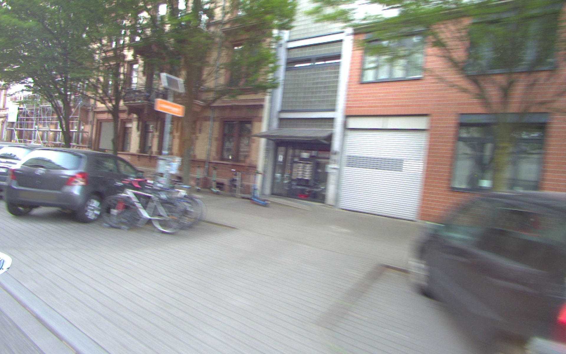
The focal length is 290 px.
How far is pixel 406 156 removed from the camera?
10849 mm

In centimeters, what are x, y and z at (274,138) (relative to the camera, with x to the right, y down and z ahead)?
(-39, -185, 1196)

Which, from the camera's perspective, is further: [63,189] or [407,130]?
[407,130]

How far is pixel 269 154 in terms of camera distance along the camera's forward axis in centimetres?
1390

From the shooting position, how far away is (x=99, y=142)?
74.3ft

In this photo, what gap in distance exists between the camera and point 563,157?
8.46m

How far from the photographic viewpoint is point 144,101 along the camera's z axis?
19.1 metres

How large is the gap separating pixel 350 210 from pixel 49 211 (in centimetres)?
970

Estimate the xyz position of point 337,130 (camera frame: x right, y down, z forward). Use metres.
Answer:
(2.23, -2.19, 12.15)

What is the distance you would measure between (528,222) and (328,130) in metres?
10.4

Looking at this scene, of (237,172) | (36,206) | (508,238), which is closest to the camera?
(508,238)

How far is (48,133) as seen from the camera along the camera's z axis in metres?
26.1

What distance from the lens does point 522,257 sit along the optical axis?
82.1 inches

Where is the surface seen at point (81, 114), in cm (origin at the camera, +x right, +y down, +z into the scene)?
(-1582, -528, 2273)

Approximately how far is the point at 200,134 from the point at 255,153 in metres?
3.97

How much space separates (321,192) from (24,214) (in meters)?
11.4

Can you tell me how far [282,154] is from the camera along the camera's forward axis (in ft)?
48.8

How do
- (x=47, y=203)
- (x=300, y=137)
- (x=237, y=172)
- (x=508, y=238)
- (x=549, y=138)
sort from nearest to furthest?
1. (x=508, y=238)
2. (x=47, y=203)
3. (x=549, y=138)
4. (x=300, y=137)
5. (x=237, y=172)

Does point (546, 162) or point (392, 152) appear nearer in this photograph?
point (546, 162)

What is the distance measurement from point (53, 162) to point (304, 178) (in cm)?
906

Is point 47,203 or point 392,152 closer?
point 47,203

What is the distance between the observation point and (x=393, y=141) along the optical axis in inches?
438

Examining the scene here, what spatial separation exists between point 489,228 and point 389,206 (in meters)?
8.71
